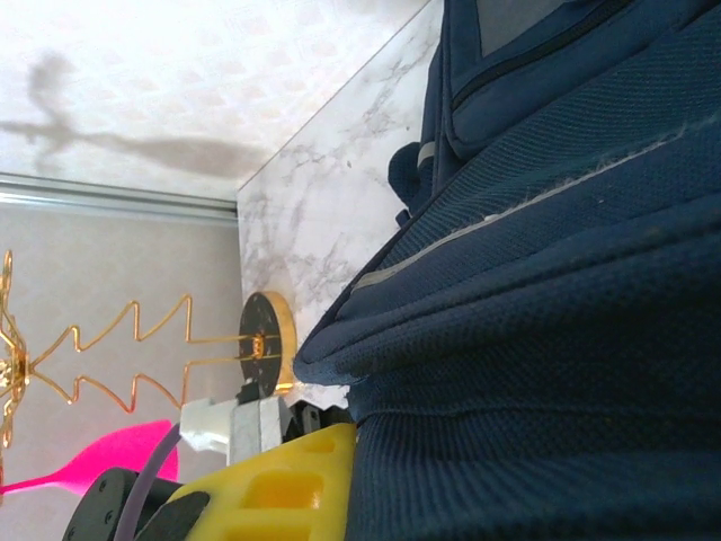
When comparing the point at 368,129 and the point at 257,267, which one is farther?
the point at 257,267

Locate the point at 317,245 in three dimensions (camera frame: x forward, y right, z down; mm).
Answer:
(538, -52, -35)

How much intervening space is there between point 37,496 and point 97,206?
0.410 meters

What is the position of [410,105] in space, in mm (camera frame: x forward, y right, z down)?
(405, 46, -155)

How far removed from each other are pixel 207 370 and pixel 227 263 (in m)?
0.194

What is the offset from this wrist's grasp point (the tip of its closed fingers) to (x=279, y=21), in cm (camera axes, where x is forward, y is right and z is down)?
(29.8, -7.2, -26.0)

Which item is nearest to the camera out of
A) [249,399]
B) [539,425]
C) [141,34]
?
[539,425]

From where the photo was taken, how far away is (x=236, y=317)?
792 mm

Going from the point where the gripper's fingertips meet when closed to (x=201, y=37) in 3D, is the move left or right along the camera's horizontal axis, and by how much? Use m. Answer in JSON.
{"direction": "left", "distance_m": 0.144}

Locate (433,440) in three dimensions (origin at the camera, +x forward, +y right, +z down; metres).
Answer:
(0.072, 0.012, 0.027)

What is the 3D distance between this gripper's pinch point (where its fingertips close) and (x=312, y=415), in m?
0.185

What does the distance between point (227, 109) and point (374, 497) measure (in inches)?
20.82

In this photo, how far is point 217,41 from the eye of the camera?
40.4cm

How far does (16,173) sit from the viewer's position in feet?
2.000

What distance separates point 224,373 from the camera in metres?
0.752

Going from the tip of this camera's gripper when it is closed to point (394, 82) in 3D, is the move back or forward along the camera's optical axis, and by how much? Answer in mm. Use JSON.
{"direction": "forward", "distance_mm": 330}

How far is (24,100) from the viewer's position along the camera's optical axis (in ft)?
1.484

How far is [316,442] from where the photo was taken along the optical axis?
0.263 feet

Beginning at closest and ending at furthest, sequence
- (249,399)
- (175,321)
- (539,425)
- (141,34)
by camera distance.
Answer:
(539,425)
(249,399)
(141,34)
(175,321)

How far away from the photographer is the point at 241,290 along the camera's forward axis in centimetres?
81.1

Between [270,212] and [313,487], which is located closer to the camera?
[313,487]

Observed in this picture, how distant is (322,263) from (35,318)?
43.2 centimetres

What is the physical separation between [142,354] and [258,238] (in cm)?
25.8

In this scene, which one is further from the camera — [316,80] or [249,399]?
[316,80]

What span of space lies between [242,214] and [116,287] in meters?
0.227

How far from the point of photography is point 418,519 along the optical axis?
5.8 cm

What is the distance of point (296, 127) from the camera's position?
0.577 m
